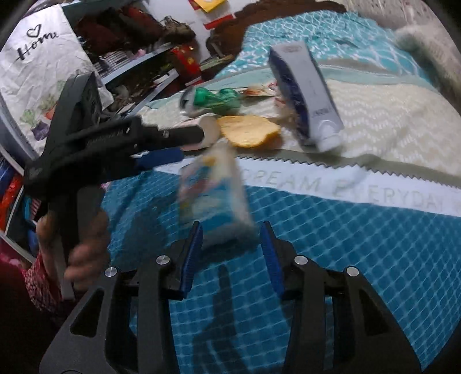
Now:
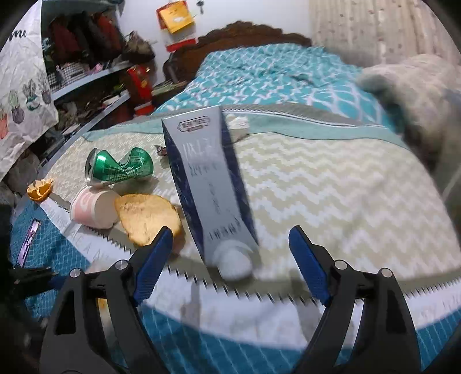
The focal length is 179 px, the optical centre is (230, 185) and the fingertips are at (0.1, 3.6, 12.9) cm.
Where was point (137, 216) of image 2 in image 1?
[237, 132]
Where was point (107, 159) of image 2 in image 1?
[206, 91]
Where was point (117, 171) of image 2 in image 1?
[216, 98]
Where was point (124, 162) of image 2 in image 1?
[218, 95]
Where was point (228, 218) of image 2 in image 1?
[323, 104]
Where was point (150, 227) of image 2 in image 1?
[250, 138]
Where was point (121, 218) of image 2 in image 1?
[224, 133]
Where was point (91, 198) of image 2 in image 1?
[192, 121]
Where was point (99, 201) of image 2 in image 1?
[202, 120]
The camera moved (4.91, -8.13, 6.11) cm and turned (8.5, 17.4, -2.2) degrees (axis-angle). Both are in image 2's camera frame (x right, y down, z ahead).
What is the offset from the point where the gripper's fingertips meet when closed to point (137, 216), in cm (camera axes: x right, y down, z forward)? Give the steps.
In image 1: (237, 132)
Lens distortion: too large to triangulate
Depth by eye ≈ 19.1 cm
Right of the camera ≈ -11.1 cm
Down from the camera ≈ 3.7 cm
Offset = (right, down, depth) - fingertips = (-11.1, 3.7, 19.1) - (0.1, 3.6, 12.9) = (-11.2, 0.1, 6.2) cm
Between the fingers? no
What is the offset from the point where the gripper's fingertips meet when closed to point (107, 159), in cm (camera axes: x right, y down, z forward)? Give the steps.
In image 1: (206, 91)
Lens distortion: too large to triangulate
Depth by eye ≈ 19.2 cm
Right of the camera ≈ -16.2 cm
Down from the camera ≈ -3.4 cm
Offset = (right, down, depth) - fingertips = (-16.2, -3.4, 19.2) - (0.1, 3.6, 12.9) = (-16.3, -7.0, 6.3) cm
Between the fingers? no
